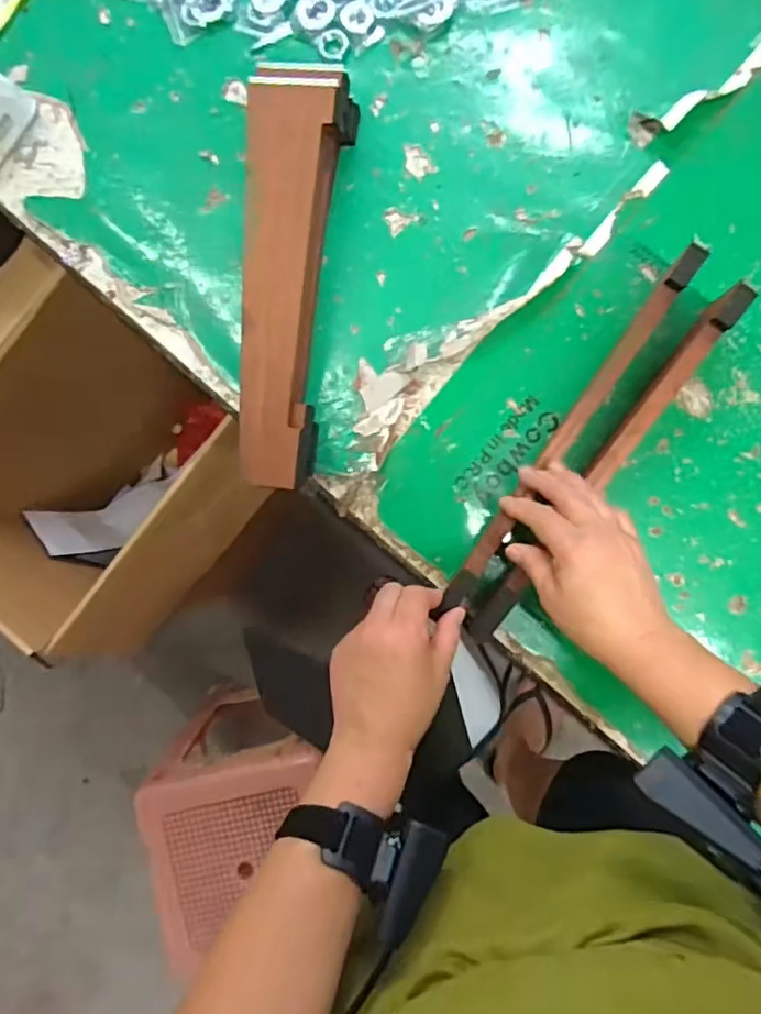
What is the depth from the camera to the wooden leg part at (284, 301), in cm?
56.7
